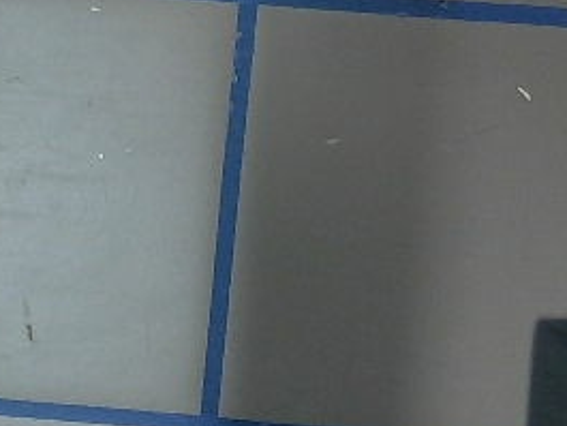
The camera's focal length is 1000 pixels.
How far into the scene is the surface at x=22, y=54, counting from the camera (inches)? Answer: 19.9 in.
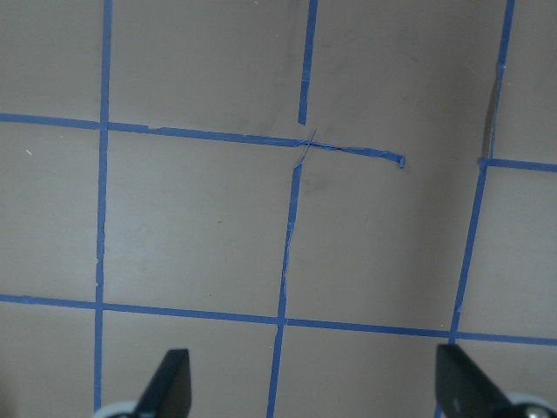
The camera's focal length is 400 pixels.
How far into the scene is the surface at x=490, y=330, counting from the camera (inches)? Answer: 21.9 in.
